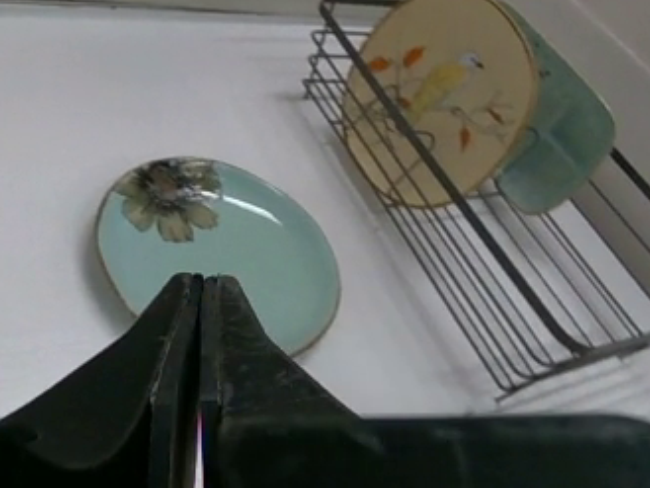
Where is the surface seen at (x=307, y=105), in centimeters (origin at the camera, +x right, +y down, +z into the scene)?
(-2.0, -14.3, 79.9)

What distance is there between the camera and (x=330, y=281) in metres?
0.622

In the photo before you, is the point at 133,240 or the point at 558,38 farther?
the point at 558,38

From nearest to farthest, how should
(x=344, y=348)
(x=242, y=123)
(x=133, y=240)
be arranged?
(x=133, y=240) → (x=344, y=348) → (x=242, y=123)

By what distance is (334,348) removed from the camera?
0.605 metres

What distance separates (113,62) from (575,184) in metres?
0.448

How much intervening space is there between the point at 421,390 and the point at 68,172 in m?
0.325

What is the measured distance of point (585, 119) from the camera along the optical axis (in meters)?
0.734

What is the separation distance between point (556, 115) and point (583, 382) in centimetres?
24.6

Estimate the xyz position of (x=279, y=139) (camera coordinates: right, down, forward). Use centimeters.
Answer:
(-4.5, -10.1, 74.1)

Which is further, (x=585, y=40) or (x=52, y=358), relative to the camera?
(x=585, y=40)

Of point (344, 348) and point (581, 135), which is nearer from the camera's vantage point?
point (344, 348)

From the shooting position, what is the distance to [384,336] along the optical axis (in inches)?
25.08

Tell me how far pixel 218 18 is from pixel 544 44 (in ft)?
1.109

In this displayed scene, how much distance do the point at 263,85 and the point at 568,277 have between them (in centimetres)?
36.2

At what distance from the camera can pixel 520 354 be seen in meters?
0.698

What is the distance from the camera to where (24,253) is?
1.718ft

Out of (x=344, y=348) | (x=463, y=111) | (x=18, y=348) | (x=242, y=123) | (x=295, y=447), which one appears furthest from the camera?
(x=242, y=123)

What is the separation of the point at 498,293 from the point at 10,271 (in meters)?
0.438

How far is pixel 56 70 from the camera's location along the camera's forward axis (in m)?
0.660

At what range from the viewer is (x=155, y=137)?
66.3 cm

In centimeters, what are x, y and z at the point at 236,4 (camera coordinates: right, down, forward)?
(-10.3, -27.8, 88.0)

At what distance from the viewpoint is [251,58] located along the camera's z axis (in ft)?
2.652
